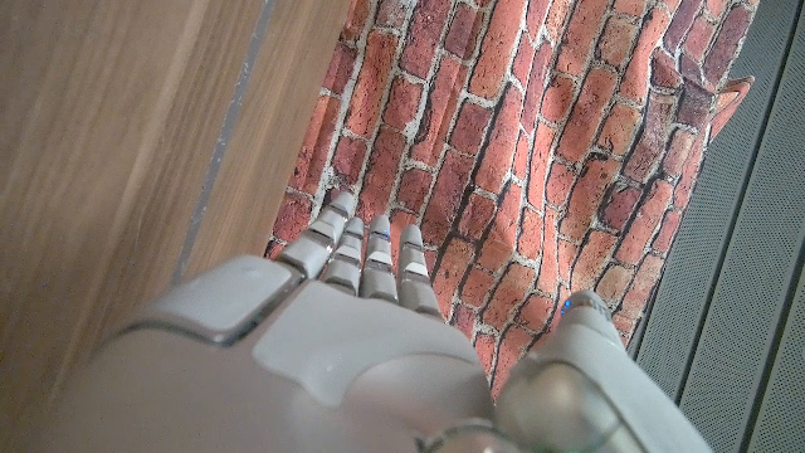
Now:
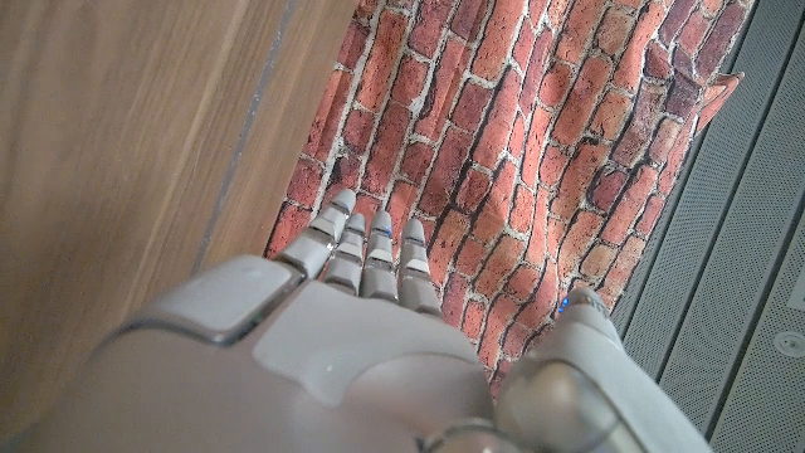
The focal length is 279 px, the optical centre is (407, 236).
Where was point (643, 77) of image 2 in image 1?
[651, 87]
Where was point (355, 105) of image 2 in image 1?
[344, 132]
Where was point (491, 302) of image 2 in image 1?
[501, 334]
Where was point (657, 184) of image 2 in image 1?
[673, 198]
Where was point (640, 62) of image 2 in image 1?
[647, 71]
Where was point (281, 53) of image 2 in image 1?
[251, 87]
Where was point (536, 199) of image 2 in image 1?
[544, 221]
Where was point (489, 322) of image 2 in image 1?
[501, 356]
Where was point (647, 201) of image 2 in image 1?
[663, 217]
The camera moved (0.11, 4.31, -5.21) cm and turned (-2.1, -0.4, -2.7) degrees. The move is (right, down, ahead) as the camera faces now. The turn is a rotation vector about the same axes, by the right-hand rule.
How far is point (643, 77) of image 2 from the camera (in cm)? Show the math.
Match in image 1: (651, 87)
Lens distortion: small, but non-square pixels can throw off triangulation
Depth: about 62.5 cm
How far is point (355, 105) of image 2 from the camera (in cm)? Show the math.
Match in image 1: (344, 132)
Lens distortion: small, but non-square pixels can throw off triangulation
Depth: about 59.5 cm
